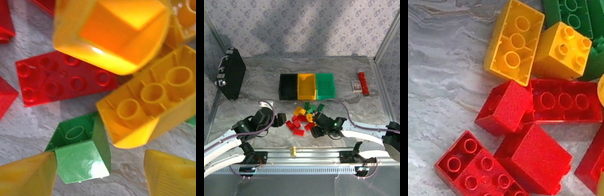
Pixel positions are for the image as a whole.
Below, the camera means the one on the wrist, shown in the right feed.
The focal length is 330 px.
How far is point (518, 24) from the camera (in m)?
0.258
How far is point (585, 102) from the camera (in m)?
0.255
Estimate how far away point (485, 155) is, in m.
0.217
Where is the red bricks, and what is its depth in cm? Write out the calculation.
Location: (520, 181)
Endpoints: (510, 135), (561, 185)
Size in the image = sqrt((561 - 510)^2 + (185 - 135)^2) = 71 px
Physical size: about 4.7 cm
Distance from the camera = focal length * physical size / size in the image = 330 * 4.7 / 71 = 21.8 cm
